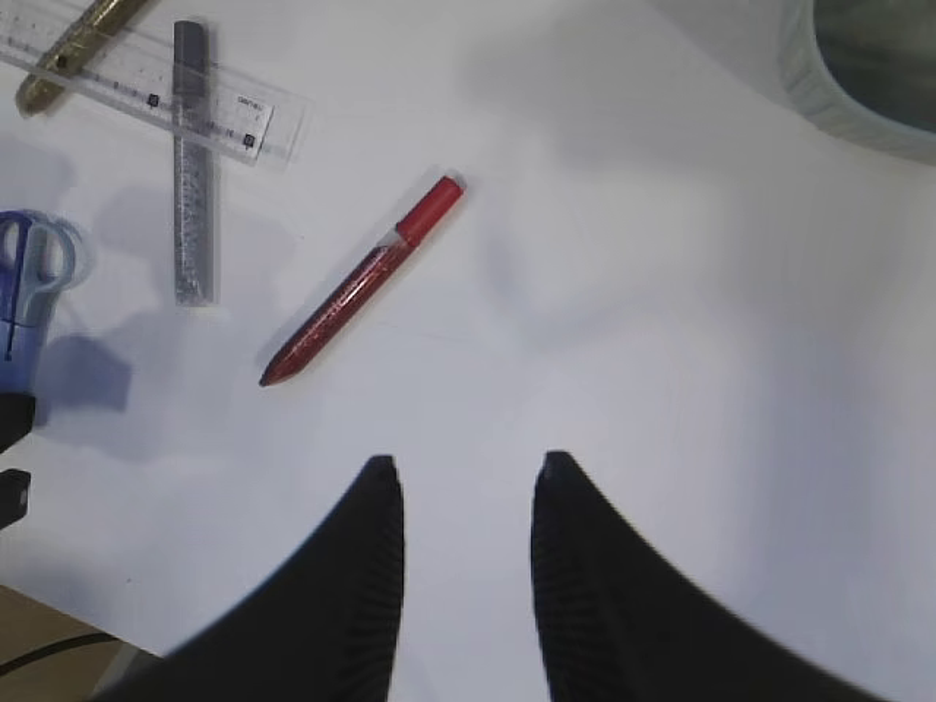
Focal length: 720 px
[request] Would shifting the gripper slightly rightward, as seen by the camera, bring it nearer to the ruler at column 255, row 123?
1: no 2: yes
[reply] 1
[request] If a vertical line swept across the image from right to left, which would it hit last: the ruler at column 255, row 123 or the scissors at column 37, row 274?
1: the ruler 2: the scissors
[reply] 2
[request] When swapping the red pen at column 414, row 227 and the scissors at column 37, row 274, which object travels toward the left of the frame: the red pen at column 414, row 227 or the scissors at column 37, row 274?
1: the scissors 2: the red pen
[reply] 2
